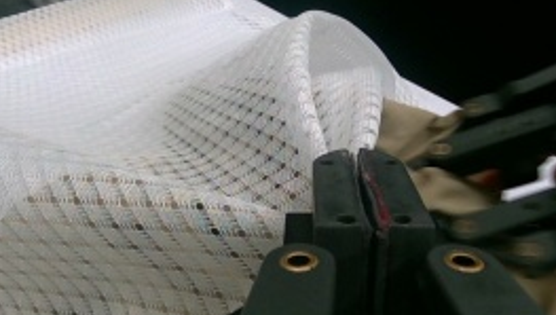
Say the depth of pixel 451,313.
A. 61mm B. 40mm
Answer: A. 61mm
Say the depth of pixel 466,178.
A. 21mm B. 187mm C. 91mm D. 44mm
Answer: B. 187mm
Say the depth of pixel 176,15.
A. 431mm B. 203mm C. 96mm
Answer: A. 431mm
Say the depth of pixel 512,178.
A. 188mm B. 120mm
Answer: A. 188mm
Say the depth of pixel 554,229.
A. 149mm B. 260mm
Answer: A. 149mm
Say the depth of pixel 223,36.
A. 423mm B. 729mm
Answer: A. 423mm
